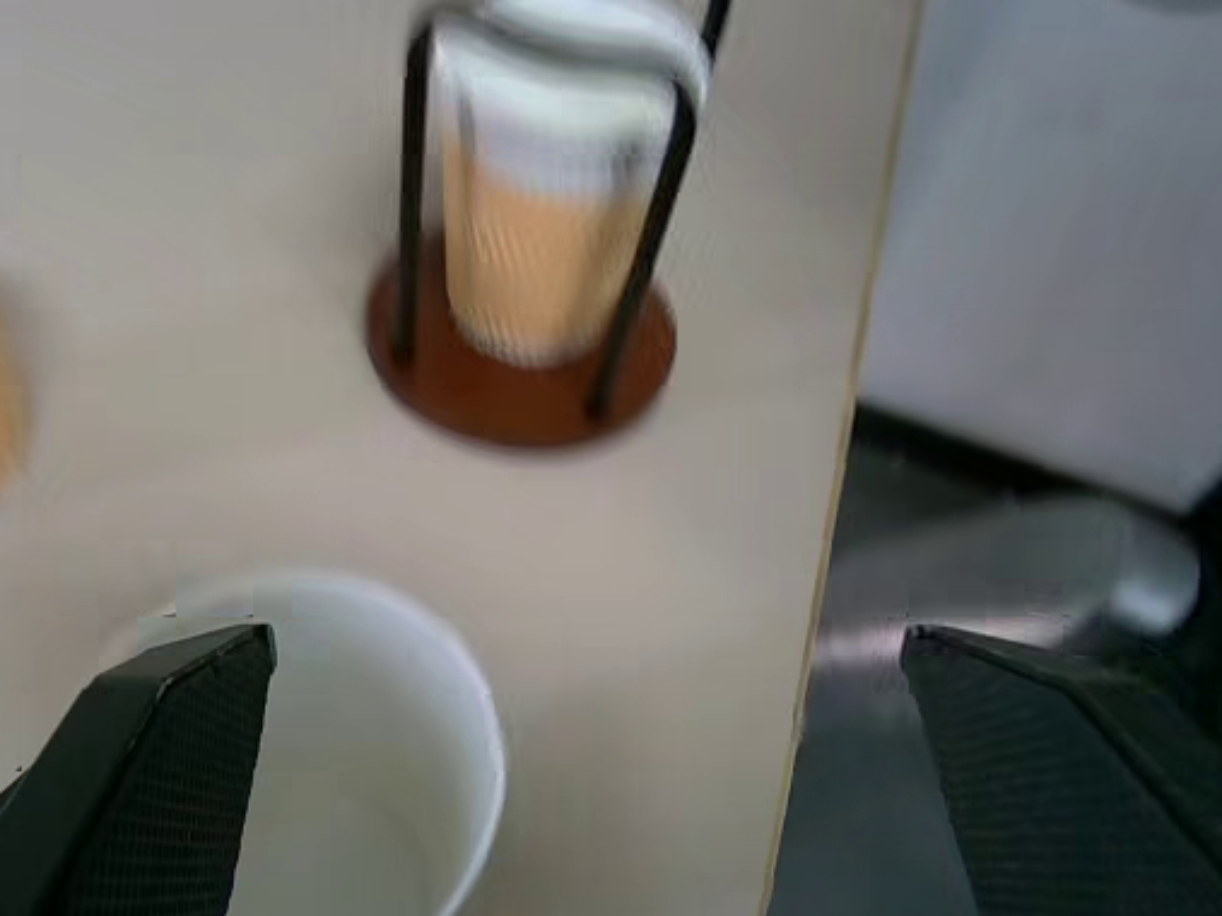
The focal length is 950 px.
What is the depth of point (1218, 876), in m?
0.06
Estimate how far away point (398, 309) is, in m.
0.29
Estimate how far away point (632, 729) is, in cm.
27.3
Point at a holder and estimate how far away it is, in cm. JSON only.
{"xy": [488, 398], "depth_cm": 30.4}
